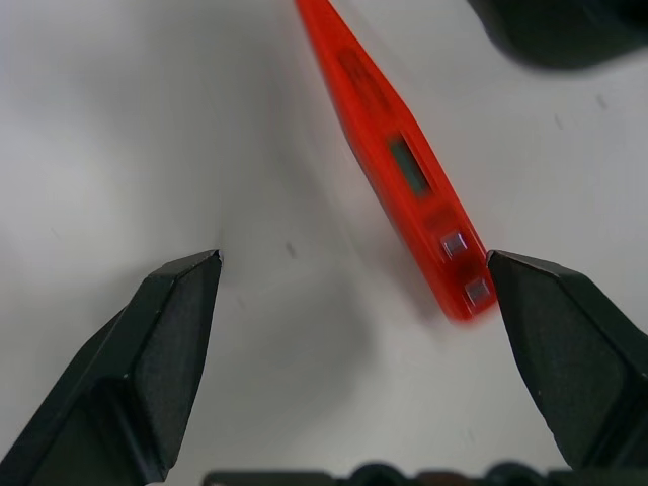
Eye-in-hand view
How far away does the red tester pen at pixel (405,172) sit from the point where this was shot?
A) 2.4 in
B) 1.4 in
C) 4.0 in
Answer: C
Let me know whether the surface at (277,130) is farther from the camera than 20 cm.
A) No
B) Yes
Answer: A
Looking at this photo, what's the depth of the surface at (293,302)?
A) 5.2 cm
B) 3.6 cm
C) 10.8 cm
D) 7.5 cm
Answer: C
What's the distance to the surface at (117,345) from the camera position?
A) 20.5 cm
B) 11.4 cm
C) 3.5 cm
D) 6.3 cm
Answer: D
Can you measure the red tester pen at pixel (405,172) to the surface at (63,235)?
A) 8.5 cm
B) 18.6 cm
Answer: A
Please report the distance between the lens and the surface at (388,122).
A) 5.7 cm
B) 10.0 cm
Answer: B
